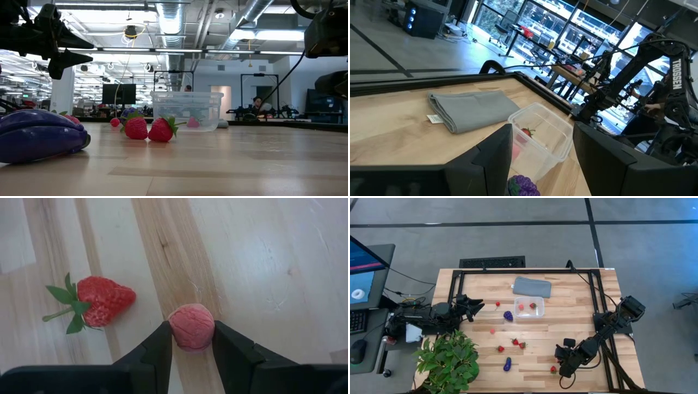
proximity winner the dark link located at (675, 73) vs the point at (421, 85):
the point at (421, 85)
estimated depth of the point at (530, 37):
3.660 metres
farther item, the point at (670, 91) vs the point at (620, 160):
the point at (670, 91)
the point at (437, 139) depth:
0.302 metres
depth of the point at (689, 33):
3.248 metres
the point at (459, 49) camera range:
3.404 metres
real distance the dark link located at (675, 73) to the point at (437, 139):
0.635 metres
